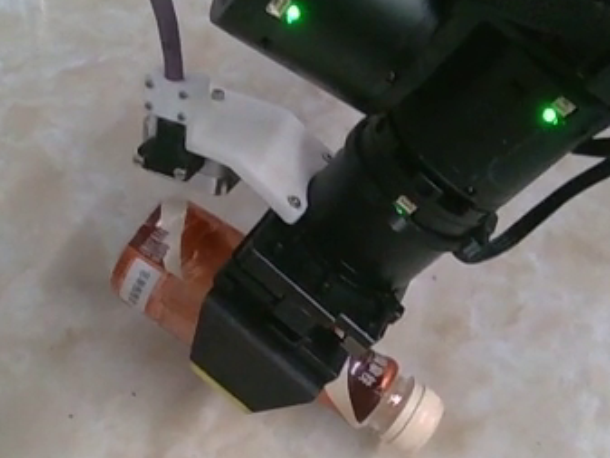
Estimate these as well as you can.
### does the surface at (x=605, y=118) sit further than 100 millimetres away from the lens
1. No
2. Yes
2

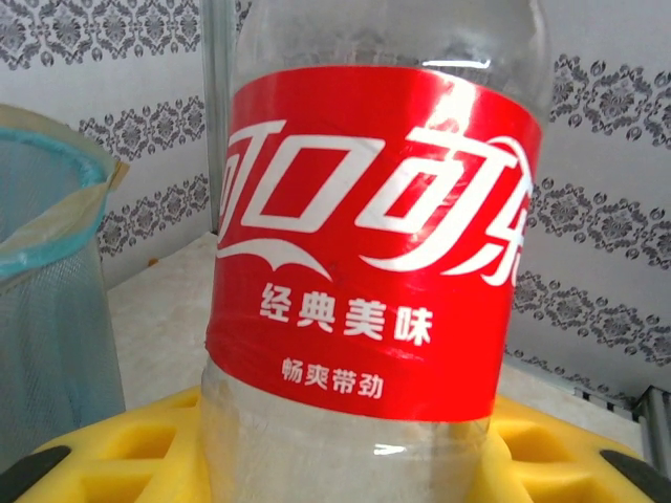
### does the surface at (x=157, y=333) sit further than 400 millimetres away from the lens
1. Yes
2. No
1

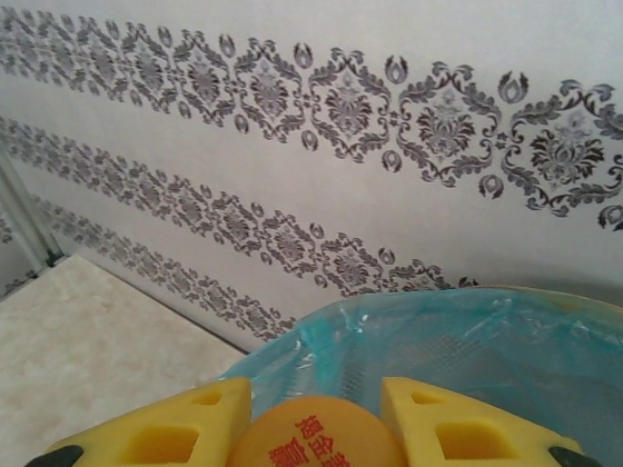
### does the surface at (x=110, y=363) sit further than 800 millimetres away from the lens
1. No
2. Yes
1

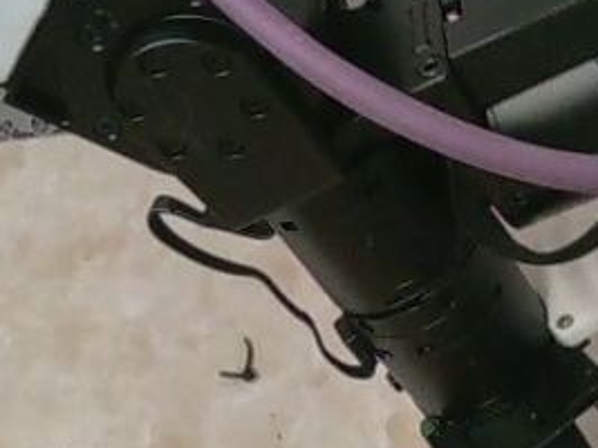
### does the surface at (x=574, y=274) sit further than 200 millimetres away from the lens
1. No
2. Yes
2

